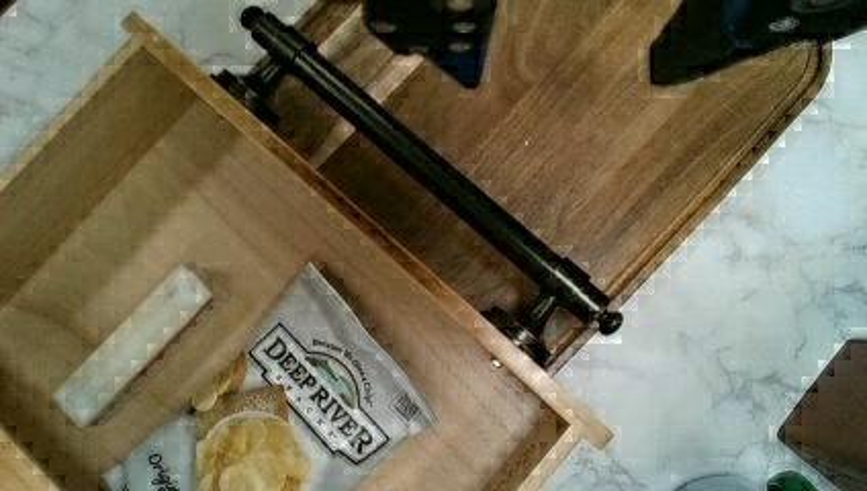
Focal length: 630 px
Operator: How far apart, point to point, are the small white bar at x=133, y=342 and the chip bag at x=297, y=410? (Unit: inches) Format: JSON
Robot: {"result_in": 4.5}
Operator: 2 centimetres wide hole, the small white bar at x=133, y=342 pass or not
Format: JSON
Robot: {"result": false}
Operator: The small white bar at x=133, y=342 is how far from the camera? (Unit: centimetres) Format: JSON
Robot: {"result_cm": 40.3}
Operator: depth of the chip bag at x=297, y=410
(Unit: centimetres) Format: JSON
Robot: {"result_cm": 38.8}
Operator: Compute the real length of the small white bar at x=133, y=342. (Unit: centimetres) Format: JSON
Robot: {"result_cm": 11.6}
